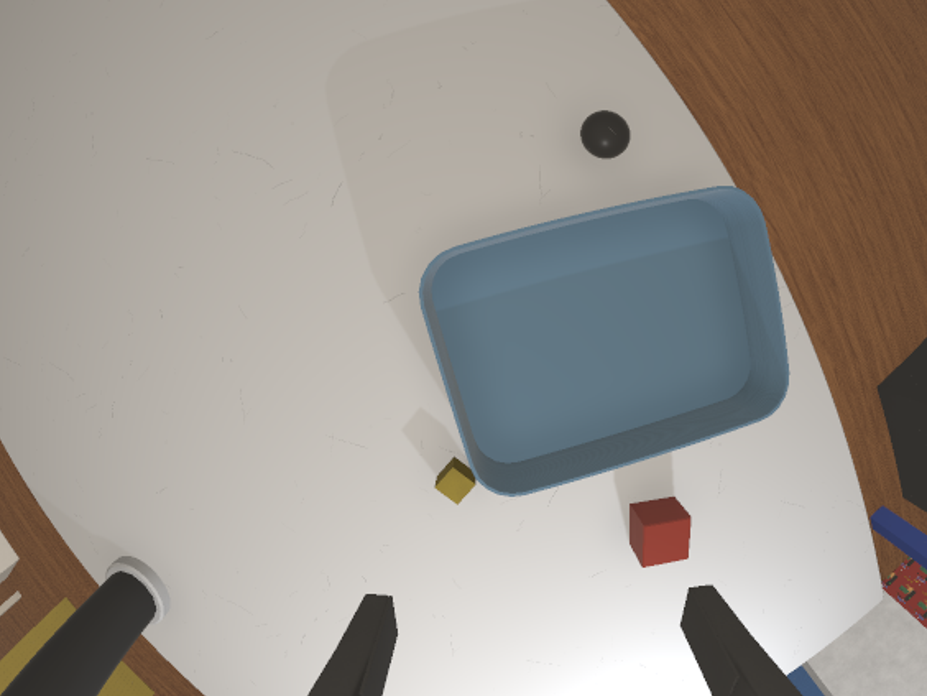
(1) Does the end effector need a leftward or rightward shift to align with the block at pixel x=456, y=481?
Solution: Left.
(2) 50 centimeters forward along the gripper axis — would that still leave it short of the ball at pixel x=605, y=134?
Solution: No.
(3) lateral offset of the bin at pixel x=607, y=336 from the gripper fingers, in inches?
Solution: Right by 3.1 inches.
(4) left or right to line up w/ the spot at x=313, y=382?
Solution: Left.
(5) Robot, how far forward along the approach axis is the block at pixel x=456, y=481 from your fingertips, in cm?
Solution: 27.5 centimeters.
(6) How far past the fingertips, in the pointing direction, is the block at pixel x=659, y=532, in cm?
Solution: 26.2 centimeters.
